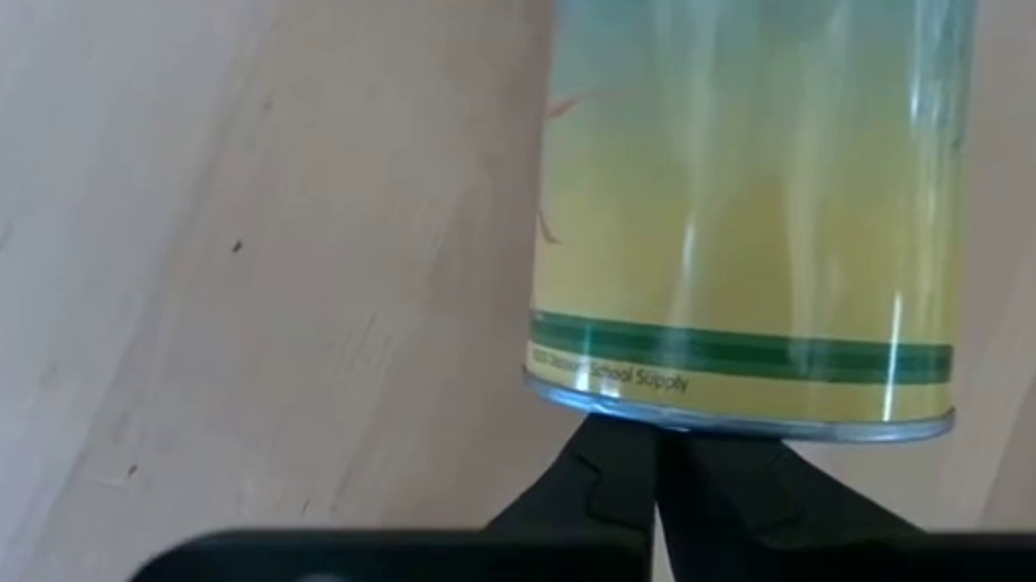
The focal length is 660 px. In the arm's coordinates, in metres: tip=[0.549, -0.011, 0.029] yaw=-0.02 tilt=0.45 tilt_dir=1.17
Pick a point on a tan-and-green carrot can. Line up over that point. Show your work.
Tan-and-green carrot can: at (748, 248)
Going straight down, the gripper lands at: (607, 390)
Offset right in the image ≈ 0.005 m
Offset up in the image ≈ 0.022 m
Image right, in the arm's axes = (cos(yaw), sin(yaw)) = (cos(-0.02), sin(-0.02)) = (1.000, -0.020)
Image up, in the arm's axes = (-sin(yaw), cos(yaw)) = (0.020, 1.000)
Move = offset right × image right + offset up × image up = 0.005 × (1.000, -0.020) + 0.022 × (0.020, 1.000) = (0.005, 0.022) m
Goal = tip + move = (0.549, -0.011) + (0.005, 0.022) = (0.554, 0.011) m
Distance to move = √(0.005² + 0.022²) = 0.023 m
Lined up before the move (within 0.02 m)? 0.023 ≥ 0.02, so no
